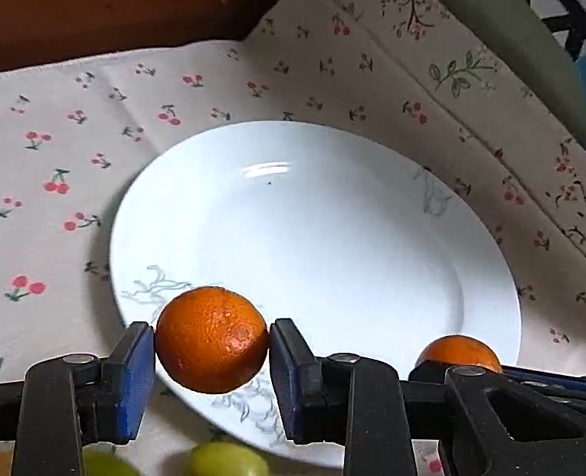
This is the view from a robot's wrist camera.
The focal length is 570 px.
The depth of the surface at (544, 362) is 0.278 m.
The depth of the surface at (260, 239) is 0.286 m.
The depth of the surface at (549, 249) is 0.309 m.
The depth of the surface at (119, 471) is 0.173 m.
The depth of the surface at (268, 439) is 0.205 m.
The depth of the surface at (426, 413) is 0.100 m.
